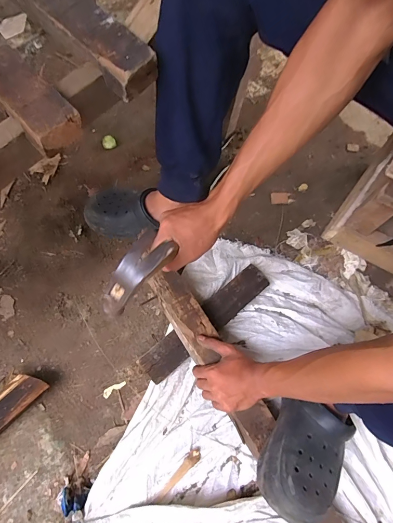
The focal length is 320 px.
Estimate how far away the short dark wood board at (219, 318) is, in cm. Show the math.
Edge pixels: (146, 374), (261, 272)
True span ≈ 30.9 cm
Span in pixels = √((261 - 146)² + (374 - 272)²) = 154 px
Depth = focal length · true span / span in pixels = 320 · 30.9 / 154 = 64.2 cm
